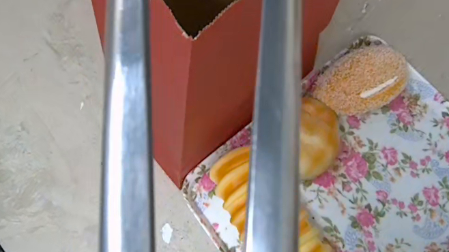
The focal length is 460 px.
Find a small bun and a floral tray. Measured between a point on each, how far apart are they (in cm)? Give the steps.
Small bun: pixel (365, 78), depth ≈ 48.1 cm
Floral tray: pixel (419, 178), depth ≈ 48.3 cm
Difference in the image plane ≈ 11.3 cm
Depth difference = 48.3 − 48.1 = 0.2 cm
Total distance = √(difference in the image plane² + depth difference²) = √(11.3² + 0.2²) = 11.3 cm
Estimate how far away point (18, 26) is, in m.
0.56
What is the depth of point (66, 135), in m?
0.50
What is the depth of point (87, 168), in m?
0.49
